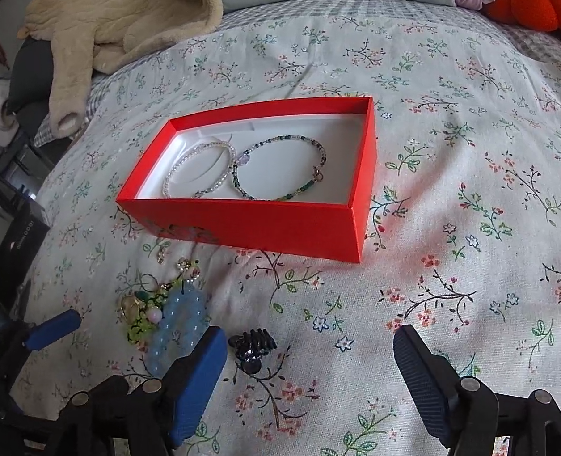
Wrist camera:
From the lens, pixel column 411, row 277 is about 0.145 meters away.
The depth of pixel column 429, row 210 is 0.168 meters.
Measured in 3D, the distance from pixel column 470, row 214 to pixel column 182, row 60 is 0.515 meters.
In this image, the depth of pixel column 182, row 60 is roughly 0.425 meters.
The camera's distance to pixel column 241, row 122 comes out to 0.204 meters.
The camera sees pixel column 470, row 214 at a depth of 0.156 meters.
Between pixel column 282, row 57 and pixel column 347, row 394, the more distant from the lens is pixel column 282, row 57.
